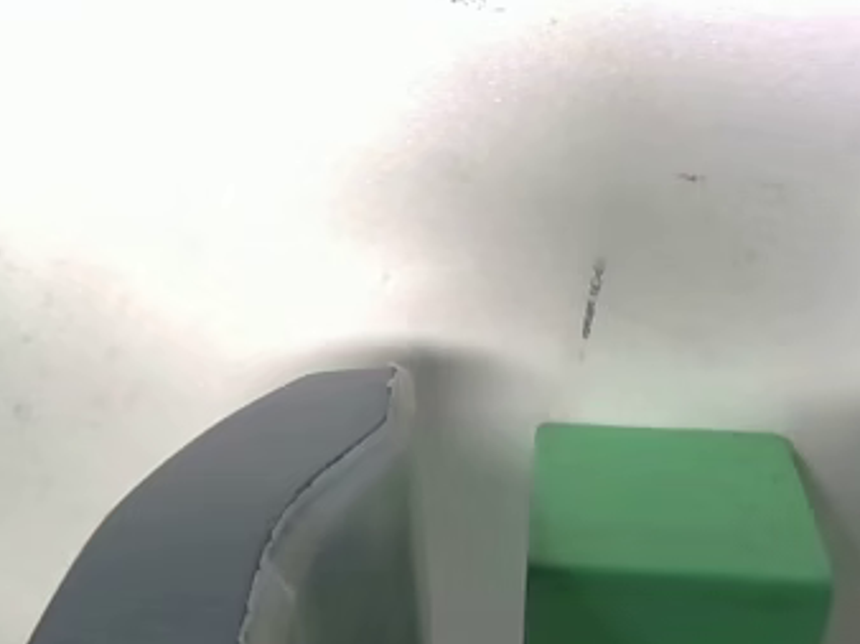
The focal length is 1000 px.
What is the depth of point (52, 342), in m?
0.172
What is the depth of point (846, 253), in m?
0.144
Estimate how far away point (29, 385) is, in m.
0.177
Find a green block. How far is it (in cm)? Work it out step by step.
Pixel: (675, 563)
Edges: (529, 596), (828, 612)
Span in pixels = √((828 - 529)² + (612 - 596)²) = 299 px
Physical span ≈ 3.9 cm
Depth = focal length × physical span / span in pixels = 1000 × 3.9 / 299 = 13.0 cm
